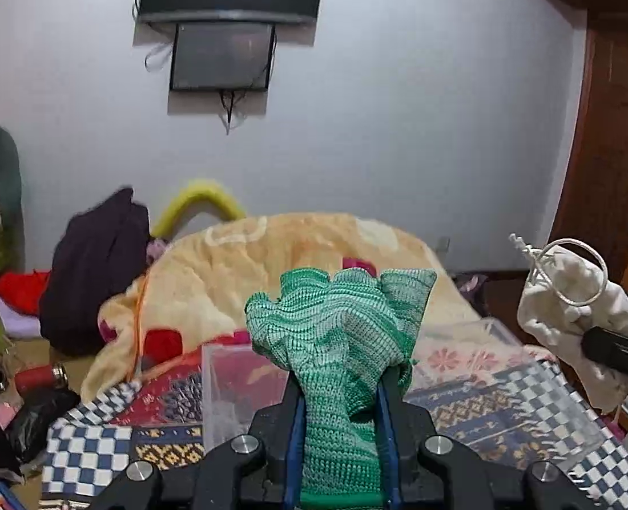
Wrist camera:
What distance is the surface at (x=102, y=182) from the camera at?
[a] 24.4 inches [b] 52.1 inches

b

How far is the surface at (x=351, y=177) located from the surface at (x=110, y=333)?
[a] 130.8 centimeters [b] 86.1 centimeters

a

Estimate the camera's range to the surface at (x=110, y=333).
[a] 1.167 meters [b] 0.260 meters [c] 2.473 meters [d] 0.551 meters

d

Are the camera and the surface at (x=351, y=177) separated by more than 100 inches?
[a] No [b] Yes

a

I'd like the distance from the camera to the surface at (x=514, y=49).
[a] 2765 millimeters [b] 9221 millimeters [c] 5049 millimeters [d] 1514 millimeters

d

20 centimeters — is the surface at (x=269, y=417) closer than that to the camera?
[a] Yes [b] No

a

